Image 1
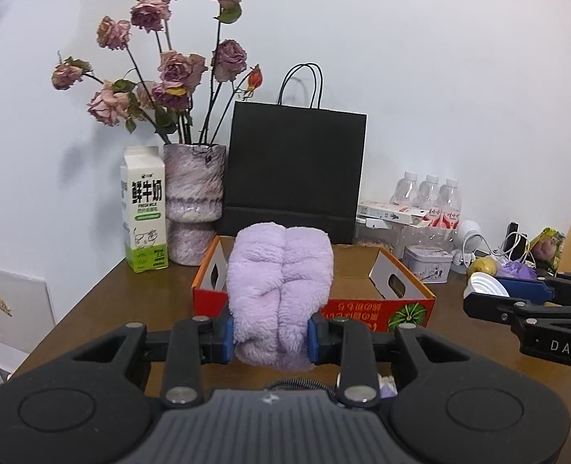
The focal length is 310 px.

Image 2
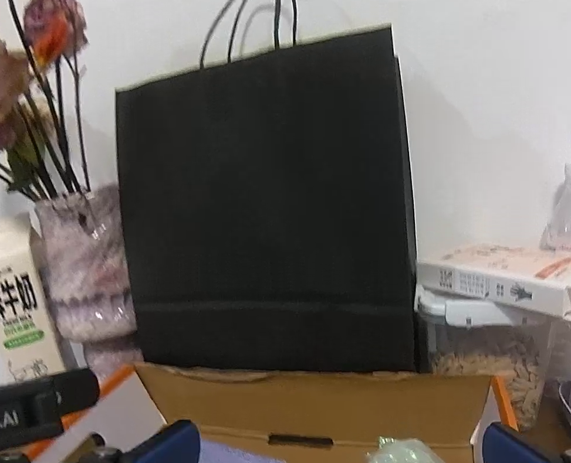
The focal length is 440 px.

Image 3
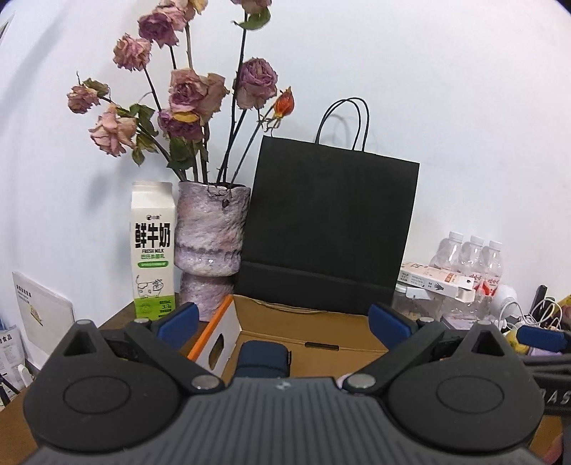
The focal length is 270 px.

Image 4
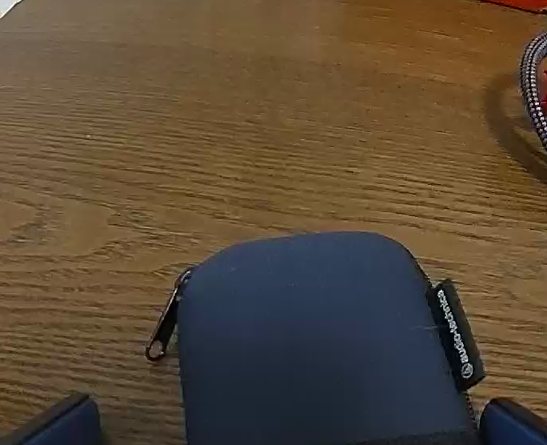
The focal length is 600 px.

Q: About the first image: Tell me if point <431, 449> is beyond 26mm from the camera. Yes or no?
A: Yes.
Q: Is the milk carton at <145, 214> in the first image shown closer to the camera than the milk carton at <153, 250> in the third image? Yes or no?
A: No.
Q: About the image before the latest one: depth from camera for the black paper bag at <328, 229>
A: 403mm.
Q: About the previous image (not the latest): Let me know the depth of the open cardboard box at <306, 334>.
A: 423mm.
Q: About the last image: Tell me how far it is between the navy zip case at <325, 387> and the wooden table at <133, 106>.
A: 173mm.
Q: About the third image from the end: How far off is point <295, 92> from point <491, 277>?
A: 192mm.
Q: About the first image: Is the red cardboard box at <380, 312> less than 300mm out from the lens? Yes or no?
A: No.
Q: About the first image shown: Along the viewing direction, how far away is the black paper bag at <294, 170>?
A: 562mm.
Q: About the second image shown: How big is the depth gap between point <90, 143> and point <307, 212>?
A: 195mm.
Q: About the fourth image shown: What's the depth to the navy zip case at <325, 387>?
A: 131mm.
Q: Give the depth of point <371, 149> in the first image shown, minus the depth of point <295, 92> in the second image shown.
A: 359mm.
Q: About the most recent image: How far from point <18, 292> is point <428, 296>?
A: 129mm.
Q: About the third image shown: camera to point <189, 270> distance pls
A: 410mm.
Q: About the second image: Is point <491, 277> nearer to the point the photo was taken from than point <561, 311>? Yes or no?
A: No.
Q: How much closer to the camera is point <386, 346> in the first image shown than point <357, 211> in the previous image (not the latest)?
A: 294mm.
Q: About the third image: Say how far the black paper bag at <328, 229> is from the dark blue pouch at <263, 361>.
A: 215mm.
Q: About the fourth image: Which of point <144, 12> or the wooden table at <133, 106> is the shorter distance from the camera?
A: The wooden table at <133, 106>.
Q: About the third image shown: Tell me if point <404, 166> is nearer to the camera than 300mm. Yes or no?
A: No.
